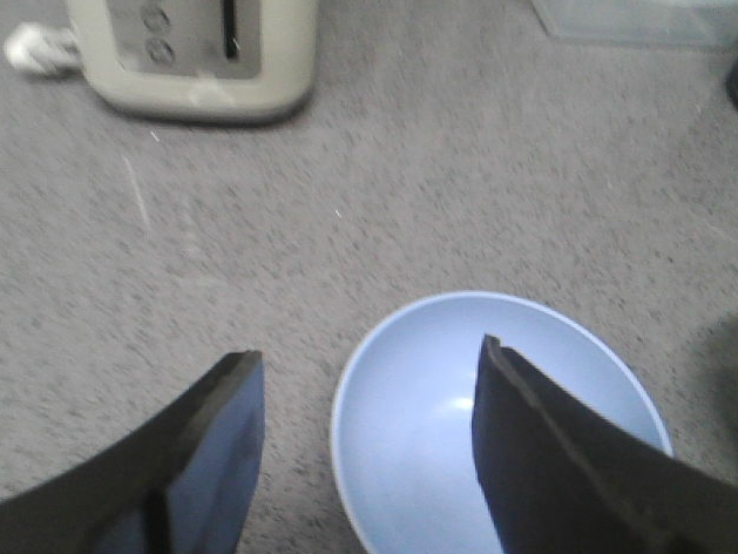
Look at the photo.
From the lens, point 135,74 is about 14 inches away.
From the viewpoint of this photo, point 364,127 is 16 inches away.
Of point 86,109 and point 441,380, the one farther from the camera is point 86,109.
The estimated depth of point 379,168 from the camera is 15 inches.
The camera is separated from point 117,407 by 11 inches.
